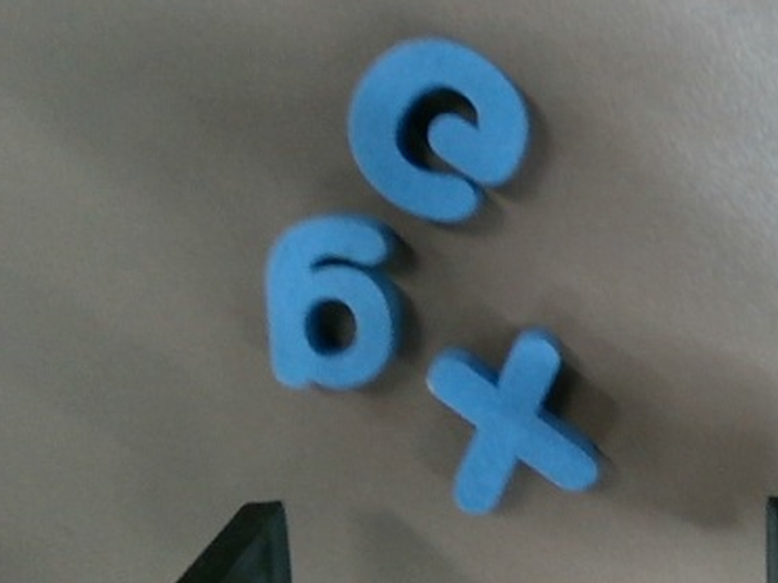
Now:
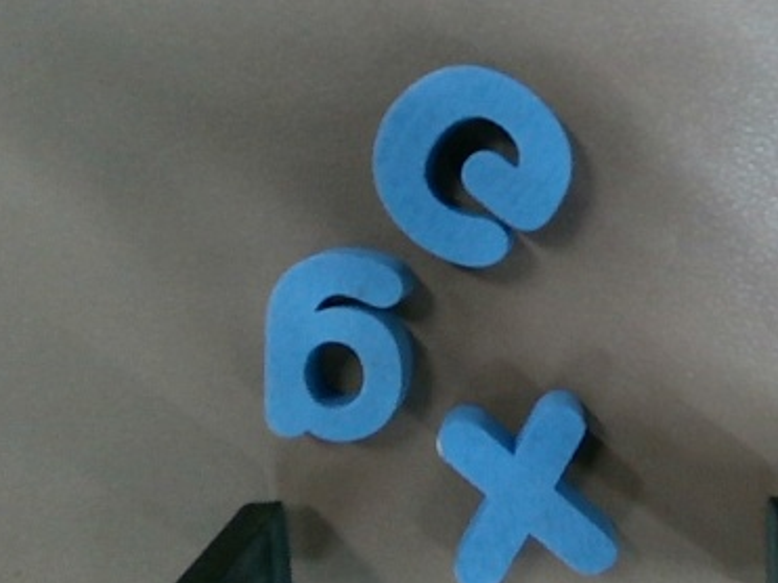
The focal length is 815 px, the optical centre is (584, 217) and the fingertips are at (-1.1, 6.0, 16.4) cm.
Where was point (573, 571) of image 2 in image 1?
[560, 489]
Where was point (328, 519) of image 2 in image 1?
[337, 459]
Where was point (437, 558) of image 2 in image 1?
[438, 488]
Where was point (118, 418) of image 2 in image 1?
[139, 383]
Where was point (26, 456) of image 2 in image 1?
[60, 424]
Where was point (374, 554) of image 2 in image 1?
[382, 489]
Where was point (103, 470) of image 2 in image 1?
[130, 433]
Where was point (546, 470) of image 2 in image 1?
[528, 399]
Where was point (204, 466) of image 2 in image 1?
[221, 421]
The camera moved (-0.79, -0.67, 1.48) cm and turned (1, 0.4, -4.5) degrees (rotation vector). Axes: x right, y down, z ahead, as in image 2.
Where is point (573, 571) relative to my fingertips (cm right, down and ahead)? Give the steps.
Same point in image 1: (560, 489)
Lens distortion: small
Without the rotation = (560, 489) rotated by (-1, -0.4, 4.5) degrees = (532, 502)
Disparity in y = 502 − 571 = -69 px
Pixels from centre = 502 − 217 = 285 px
Depth = (focal length × move down − pixels from centre × move ahead) ÷ disparity = (815 × (-0.67) − 285 × 1.48) ÷ (-69) = (-546.05 − 421.8) ÷ (-69) = -967.85 ÷ (-69) = 14.0 cm
Right of the camera = (x − centre x) × depth ÷ focal length = (573 − 584) × 14.0 ÷ 815 = -0.2 cm
Down from the camera = (y − centre y) × depth ÷ focal length = (571 − 217) × 14.0 ÷ 815 = 6.1 cm
Offset = (right, down, depth) − fingertips = (-0.2, 6.1, 14.0) − (-1.1, 6.0, 16.4) = (0.9, 0.1, -2.4) cm
Between the fingers? yes
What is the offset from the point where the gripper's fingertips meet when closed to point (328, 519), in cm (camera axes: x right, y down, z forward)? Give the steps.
Same point in image 1: (337, 459)
Lens distortion: small
Without the rotation = (337, 459) rotated by (-1, -0.4, 4.5) degrees = (311, 455)
Disparity in y = 455 − 519 = -64 px
Pixels from centre = 455 − 217 = 238 px
Depth = (focal length × move down − pixels from centre × move ahead) ÷ disparity = (815 × (-0.67) − 238 × 1.48) ÷ (-64) = (-546.05 − 352.24) ÷ (-64) = -898.29 ÷ (-64) = 14.0 cm
Right of the camera = (x − centre x) × depth ÷ focal length = (328 − 584) × 14.0 ÷ 815 = -4.4 cm
Down from the camera = (y − centre y) × depth ÷ focal length = (519 − 217) × 14.0 ÷ 815 = 5.2 cm
Offset = (right, down, depth) − fingertips = (-4.4, 5.2, 14.0) − (-1.1, 6.0, 16.4) = (-3.3, -0.8, -2.4) cm
Between the fingers? maybe
